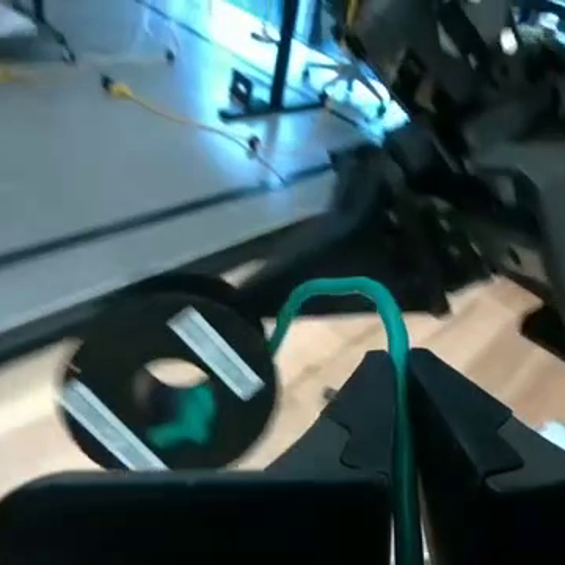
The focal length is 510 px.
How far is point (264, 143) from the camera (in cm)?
267.1
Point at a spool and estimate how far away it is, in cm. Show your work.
Position in the image: (145, 424)
Opposite edges: (61, 380), (277, 380)
Size in the image = 277 - 61 = 216 px
True size ≈ 6.4 cm
Distance from the camera = focal length * true size / size in the image = 510 * 6.4 / 216 = 15.1 cm
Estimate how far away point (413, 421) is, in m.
0.088
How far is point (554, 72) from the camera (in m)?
0.175
